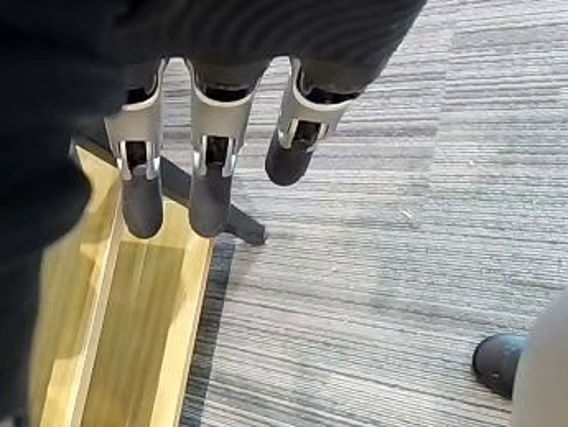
**Tell me the distance between the camera and the spot at pixel x=323, y=294.**
Roughly 615 mm from the viewpoint.

**Between the spot at pixel x=521, y=83 and the spot at pixel x=282, y=147, which is further from where the shot was taken?**
the spot at pixel x=521, y=83

**How far is the spot at pixel x=280, y=290 from me, looking through this camera?**
Its depth is about 633 mm.

**Distance between the spot at pixel x=521, y=83 and the spot at pixel x=186, y=340 please**
I get 459 mm.

**Distance of the spot at pixel x=323, y=294 relative to the spot at pixel x=160, y=304?**
196 mm or so.

**What distance is the spot at pixel x=186, y=340 from the camera at?**
561 mm from the camera.

**Between the spot at pixel x=288, y=249 and the spot at pixel x=282, y=147, what's the distance?**
I'd say 484 mm.

